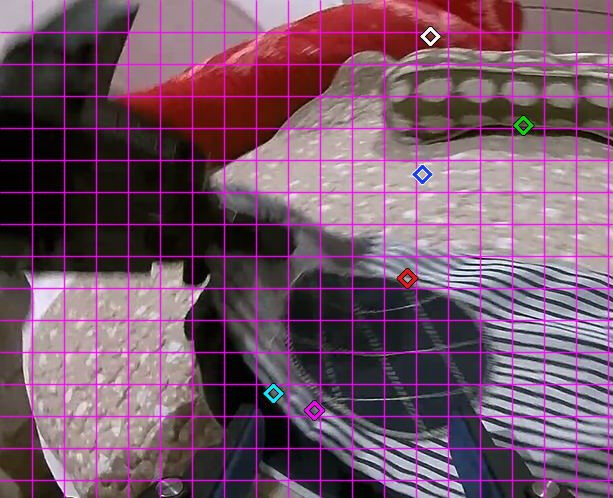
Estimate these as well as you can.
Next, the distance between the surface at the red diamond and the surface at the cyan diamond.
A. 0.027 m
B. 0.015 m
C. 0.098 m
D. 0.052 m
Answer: C
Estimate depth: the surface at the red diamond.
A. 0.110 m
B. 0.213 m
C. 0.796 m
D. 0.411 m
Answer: B
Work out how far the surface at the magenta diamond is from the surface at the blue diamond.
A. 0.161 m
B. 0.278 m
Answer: B
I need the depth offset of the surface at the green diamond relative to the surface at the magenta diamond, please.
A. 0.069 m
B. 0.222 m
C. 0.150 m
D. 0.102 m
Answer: B
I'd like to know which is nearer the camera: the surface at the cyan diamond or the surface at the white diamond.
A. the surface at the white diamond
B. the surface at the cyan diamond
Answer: B
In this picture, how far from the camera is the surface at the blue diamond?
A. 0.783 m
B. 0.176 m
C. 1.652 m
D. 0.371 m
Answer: D
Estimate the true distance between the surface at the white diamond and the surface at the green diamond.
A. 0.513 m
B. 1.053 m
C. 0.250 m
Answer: A
